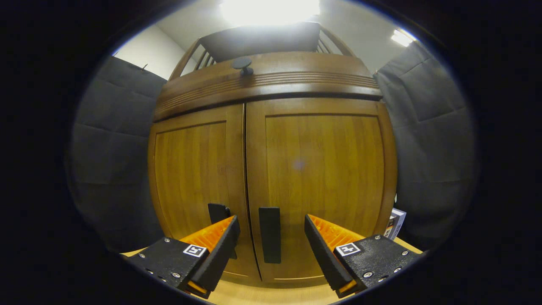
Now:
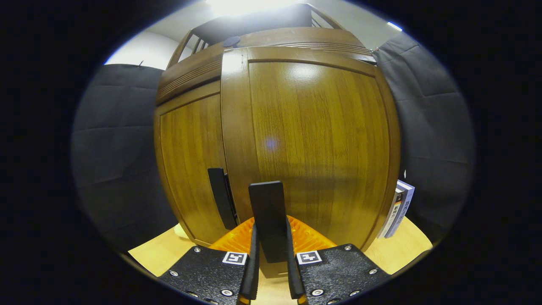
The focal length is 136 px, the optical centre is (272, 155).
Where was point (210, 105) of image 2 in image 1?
[212, 134]
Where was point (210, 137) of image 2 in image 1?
[210, 168]
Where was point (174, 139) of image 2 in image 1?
[170, 163]
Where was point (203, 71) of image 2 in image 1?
[208, 92]
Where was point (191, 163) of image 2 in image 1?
[187, 192]
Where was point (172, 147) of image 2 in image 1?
[168, 171]
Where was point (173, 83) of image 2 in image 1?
[175, 99]
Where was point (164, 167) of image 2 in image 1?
[157, 189]
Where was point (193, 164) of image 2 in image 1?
[189, 193]
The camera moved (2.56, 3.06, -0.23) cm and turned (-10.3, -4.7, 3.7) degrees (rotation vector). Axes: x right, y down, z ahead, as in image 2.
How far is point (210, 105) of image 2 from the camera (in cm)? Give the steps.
In image 1: (212, 134)
Lens distortion: too large to triangulate
Depth ≈ 22.5 cm
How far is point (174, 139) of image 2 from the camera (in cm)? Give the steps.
In image 1: (170, 163)
Lens distortion: too large to triangulate
Depth ≈ 25.1 cm
